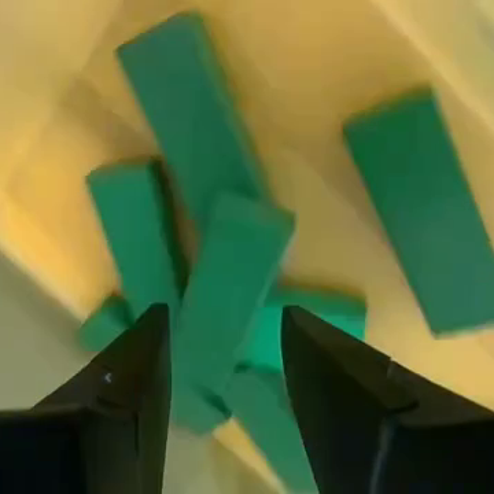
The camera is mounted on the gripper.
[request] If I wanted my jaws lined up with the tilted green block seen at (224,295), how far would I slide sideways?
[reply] Left: 0.002 m.
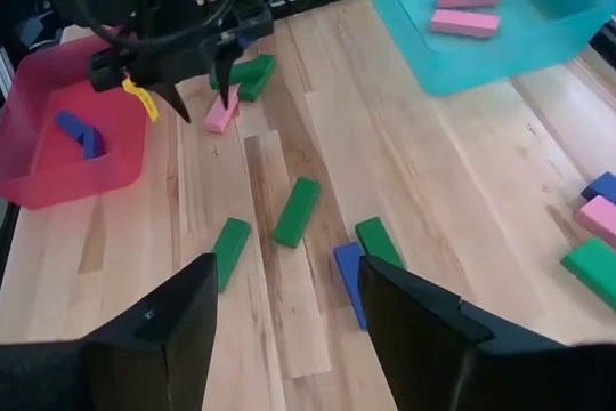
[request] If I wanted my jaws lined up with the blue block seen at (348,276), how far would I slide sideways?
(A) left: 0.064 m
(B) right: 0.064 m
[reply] (B)
